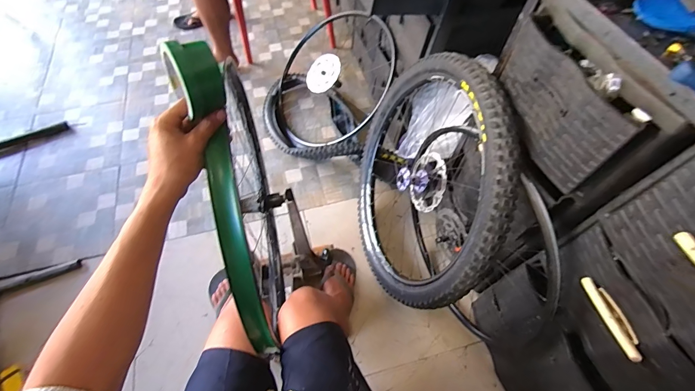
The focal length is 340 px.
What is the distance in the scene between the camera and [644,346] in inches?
23.00

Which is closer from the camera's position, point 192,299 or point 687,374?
point 687,374

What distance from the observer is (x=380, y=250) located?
3.760 ft

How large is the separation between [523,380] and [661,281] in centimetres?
52.0

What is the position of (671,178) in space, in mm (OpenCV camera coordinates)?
(460, -25, 499)

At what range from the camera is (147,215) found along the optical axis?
0.380m

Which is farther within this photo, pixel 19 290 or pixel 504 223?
pixel 19 290

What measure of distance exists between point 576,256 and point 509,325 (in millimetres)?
292

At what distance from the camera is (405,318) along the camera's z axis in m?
1.108

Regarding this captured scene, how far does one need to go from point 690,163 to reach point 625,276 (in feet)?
0.716

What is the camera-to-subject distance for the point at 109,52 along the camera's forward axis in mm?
1752

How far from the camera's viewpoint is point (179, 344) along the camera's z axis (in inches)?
42.00

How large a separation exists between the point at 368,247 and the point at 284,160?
1.733 feet

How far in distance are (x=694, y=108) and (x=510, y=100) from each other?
12.69 inches

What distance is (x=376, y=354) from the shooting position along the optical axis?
1.069 metres

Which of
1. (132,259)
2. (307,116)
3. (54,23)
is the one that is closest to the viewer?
(132,259)

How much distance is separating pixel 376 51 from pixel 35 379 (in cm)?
145.2

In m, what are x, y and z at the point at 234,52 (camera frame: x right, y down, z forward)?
(-0.581, -0.732, 1.693)

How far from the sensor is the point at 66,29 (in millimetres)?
1828

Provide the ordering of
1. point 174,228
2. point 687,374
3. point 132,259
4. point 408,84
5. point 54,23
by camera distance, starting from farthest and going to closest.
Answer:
point 54,23 > point 174,228 > point 408,84 > point 687,374 > point 132,259

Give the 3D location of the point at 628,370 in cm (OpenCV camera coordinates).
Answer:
(50.1, 31.2, 63.6)

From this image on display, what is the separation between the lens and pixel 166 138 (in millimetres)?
396

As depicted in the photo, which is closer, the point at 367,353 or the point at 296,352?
the point at 296,352
